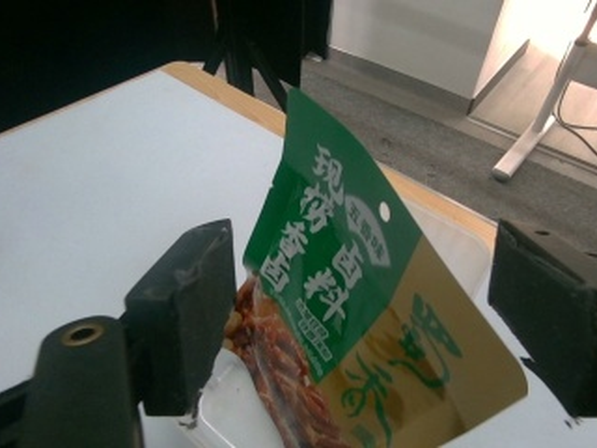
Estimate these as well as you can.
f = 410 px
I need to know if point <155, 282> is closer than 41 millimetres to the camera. no
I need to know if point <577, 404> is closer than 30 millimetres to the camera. no
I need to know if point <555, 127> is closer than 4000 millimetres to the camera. yes
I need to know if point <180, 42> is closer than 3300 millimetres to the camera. yes
